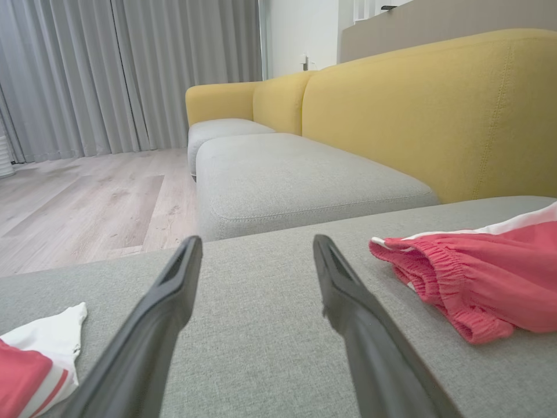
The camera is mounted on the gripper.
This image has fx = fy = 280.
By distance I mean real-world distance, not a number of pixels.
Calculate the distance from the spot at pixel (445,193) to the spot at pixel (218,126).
171.8 centimetres
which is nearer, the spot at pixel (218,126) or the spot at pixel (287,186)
the spot at pixel (287,186)
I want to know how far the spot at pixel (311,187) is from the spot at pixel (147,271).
43.2 centimetres
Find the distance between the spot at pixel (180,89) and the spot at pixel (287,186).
312.4 centimetres
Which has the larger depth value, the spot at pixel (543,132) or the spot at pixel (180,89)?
the spot at pixel (180,89)
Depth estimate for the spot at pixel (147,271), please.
32.0 centimetres
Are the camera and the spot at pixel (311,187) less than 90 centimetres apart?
yes
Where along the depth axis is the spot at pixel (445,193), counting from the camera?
73.9 centimetres
